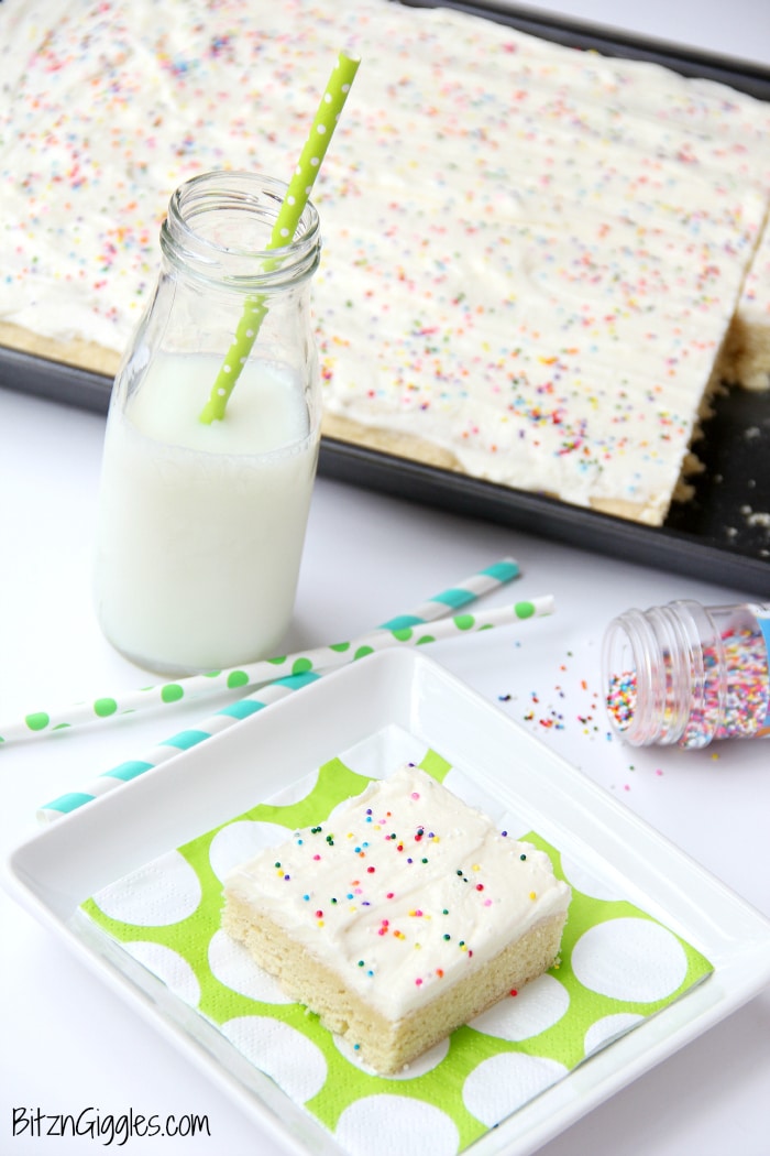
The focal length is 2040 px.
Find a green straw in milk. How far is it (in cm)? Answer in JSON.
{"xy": [284, 229], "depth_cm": 52.9}
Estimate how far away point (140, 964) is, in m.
0.498
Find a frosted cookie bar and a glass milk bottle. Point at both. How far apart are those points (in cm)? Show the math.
Frosted cookie bar: pixel (399, 915), depth ≈ 49.6 cm
Glass milk bottle: pixel (202, 467), depth ≈ 55.4 cm
Gap across the image ≈ 12.4 cm
Depth gap = 55.4 - 49.6 = 5.8 cm
Total distance = √(gap across the image² + depth gap²) = √(12.4² + 5.8²) = 13.7 cm
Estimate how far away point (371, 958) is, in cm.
48.5
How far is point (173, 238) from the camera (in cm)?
53.8
